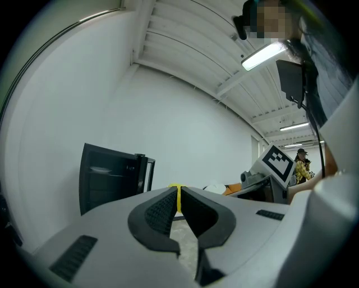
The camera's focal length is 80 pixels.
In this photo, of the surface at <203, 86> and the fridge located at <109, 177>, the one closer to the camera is the fridge located at <109, 177>.
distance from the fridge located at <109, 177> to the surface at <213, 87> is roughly 2.62 meters
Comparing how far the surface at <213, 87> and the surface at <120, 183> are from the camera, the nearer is the surface at <120, 183>.
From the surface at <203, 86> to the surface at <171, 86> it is 0.78 meters.
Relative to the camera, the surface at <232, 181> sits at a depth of 1.90 meters.
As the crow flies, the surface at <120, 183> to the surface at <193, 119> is 1.52 meters.
